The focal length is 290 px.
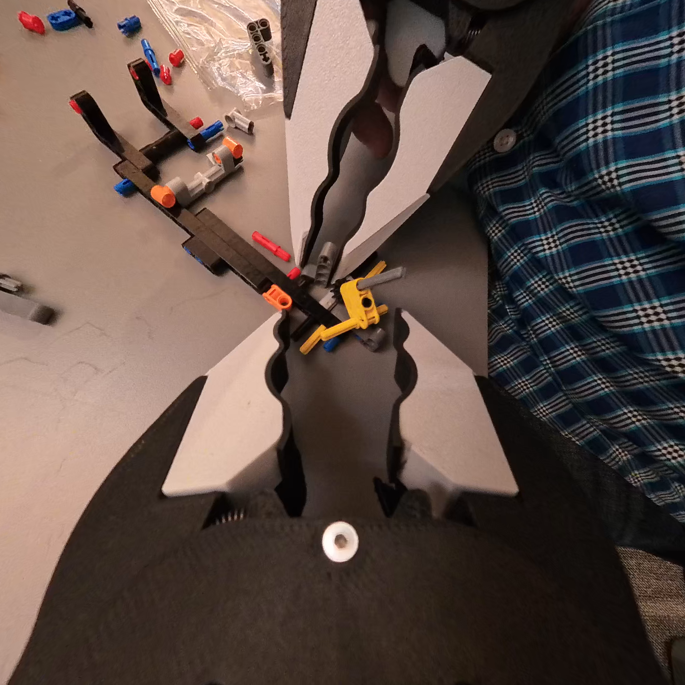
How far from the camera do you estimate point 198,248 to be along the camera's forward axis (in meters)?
0.146

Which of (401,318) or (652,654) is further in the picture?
(401,318)

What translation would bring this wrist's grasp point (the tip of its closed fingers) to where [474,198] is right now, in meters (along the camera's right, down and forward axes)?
(0.091, -0.084, 0.047)

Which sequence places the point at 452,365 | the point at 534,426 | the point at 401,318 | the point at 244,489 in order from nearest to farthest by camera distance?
the point at 244,489
the point at 452,365
the point at 401,318
the point at 534,426

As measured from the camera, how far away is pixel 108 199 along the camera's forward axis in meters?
0.152

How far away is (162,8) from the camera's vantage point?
0.190 meters

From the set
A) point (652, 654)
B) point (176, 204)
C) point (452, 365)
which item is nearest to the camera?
point (652, 654)

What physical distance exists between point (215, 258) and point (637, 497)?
289 millimetres

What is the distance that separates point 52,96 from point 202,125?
3.10 inches

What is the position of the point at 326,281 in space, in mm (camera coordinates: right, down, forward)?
(-9, -34, 159)

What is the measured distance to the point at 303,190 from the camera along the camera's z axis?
131 millimetres

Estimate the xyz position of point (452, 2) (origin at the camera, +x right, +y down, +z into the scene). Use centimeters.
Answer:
(3.6, -11.0, 9.3)

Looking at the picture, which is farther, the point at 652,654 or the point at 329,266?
the point at 329,266

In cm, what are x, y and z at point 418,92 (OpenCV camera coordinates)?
(2.8, -9.2, 10.6)

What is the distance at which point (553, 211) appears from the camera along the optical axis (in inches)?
5.11

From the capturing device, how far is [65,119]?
158mm

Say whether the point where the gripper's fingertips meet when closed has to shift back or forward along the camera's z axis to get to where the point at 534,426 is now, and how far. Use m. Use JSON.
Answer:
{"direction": "forward", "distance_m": 0.033}

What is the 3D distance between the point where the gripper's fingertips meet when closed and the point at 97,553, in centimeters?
12.2

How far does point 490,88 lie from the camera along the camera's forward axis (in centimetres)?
10.1

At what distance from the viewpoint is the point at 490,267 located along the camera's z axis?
19.7 centimetres

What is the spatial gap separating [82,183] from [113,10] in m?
0.133

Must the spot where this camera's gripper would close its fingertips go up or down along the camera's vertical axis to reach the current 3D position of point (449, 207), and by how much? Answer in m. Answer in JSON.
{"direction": "up", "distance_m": 0.077}

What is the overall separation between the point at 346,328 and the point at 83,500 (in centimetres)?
13.2

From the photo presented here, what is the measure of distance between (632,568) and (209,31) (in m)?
1.521

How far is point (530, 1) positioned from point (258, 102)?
0.515ft

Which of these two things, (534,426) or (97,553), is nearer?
(97,553)

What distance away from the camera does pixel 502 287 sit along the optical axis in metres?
0.191
